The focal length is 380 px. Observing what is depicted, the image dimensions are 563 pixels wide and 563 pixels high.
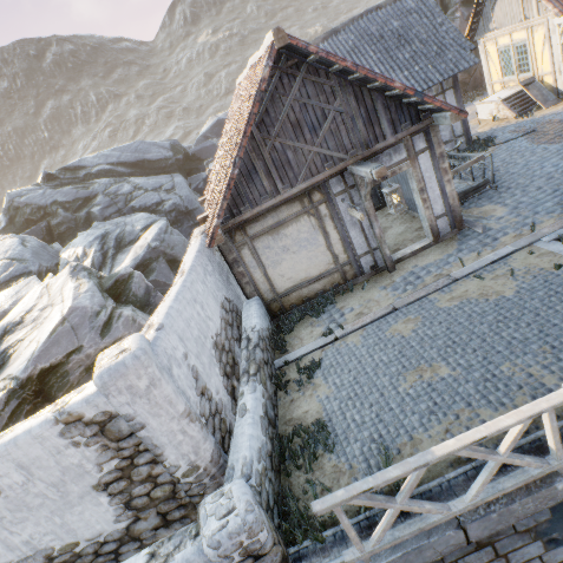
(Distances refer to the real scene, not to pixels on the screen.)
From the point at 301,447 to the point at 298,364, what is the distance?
77.2 inches

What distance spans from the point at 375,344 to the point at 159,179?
67.6ft

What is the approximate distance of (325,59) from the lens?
24.0 feet

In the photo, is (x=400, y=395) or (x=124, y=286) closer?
(x=400, y=395)

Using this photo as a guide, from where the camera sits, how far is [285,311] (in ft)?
33.0

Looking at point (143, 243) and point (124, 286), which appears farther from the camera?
point (143, 243)

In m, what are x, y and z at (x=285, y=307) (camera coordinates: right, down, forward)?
(0.05, 0.67, 10.06)

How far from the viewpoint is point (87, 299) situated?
9310 mm

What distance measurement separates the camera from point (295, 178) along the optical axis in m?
8.59

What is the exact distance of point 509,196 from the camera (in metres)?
10.7

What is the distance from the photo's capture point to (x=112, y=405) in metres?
4.59

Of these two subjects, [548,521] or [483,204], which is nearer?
[548,521]

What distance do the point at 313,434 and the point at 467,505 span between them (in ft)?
7.79

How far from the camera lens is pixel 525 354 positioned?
627 cm

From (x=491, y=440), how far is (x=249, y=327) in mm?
4970

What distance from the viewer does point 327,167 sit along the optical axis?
8.59 meters

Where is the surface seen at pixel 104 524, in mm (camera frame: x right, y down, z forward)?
(-2557, 3480, 5320)

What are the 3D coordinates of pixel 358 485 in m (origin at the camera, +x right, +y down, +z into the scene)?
(0.82, 2.22, 4.24)

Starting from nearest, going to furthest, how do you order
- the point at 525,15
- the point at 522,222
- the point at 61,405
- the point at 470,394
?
the point at 61,405 → the point at 470,394 → the point at 522,222 → the point at 525,15

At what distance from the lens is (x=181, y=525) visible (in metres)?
5.59

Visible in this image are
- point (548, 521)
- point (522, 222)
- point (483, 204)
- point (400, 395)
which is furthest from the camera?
point (483, 204)

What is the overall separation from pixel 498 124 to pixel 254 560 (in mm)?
17758

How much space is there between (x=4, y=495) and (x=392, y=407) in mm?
5765
